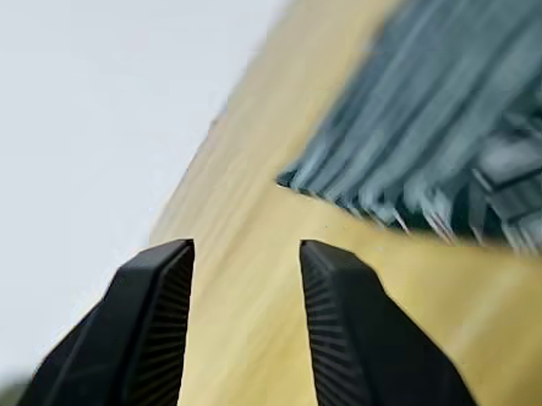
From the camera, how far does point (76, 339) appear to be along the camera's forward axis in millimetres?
58

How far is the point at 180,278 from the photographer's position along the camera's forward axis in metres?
0.082

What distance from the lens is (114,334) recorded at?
0.188 feet

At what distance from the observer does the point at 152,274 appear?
0.069 meters

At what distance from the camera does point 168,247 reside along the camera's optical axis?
3.39 inches

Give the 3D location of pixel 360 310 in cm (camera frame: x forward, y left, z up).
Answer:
(6.7, -1.6, -1.9)

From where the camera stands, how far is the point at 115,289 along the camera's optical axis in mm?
66

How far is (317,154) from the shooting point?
33.0cm

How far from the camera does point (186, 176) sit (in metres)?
0.725

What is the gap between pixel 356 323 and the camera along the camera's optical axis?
64mm
